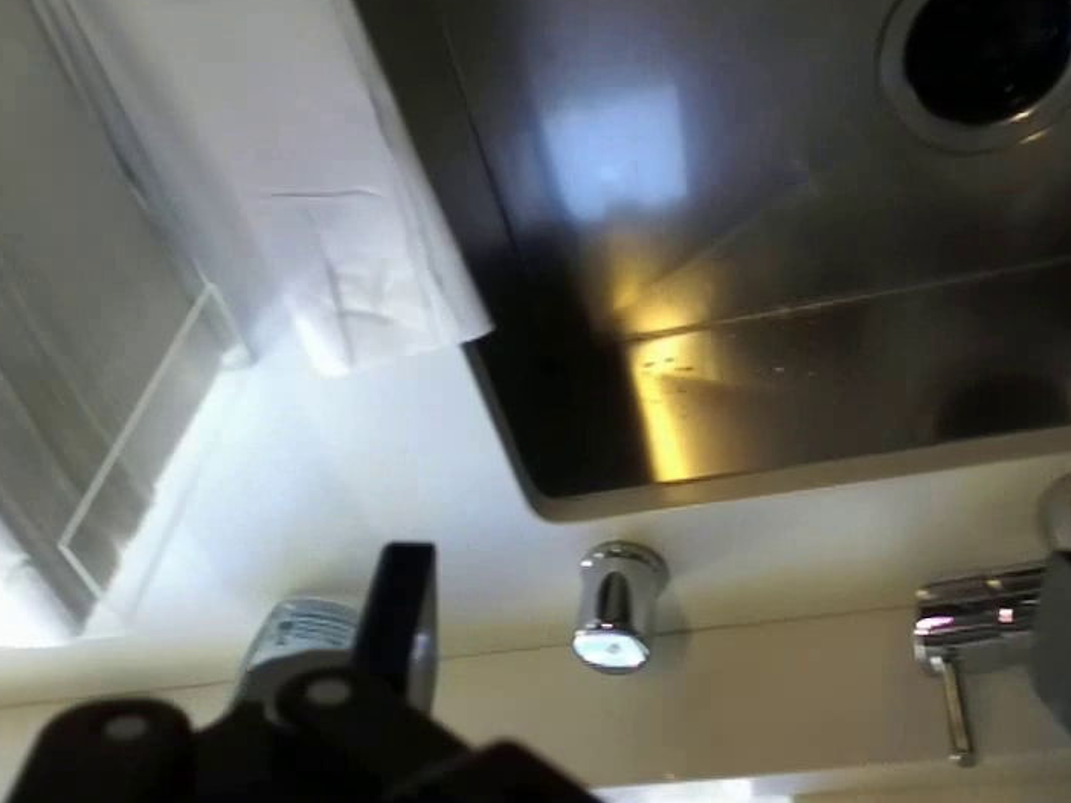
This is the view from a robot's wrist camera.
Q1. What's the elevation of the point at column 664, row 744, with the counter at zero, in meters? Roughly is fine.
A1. roughly 0.08 meters

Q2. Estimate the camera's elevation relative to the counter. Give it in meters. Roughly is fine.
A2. roughly 0.44 meters

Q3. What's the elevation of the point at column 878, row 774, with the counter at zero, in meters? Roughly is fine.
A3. roughly 0.11 meters

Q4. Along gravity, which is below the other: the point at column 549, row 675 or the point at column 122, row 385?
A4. the point at column 549, row 675

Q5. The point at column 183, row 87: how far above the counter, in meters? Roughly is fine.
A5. roughly 0.00 meters

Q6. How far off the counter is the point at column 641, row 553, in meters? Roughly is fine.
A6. roughly 0.00 meters

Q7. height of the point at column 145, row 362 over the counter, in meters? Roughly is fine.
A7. roughly 0.06 meters

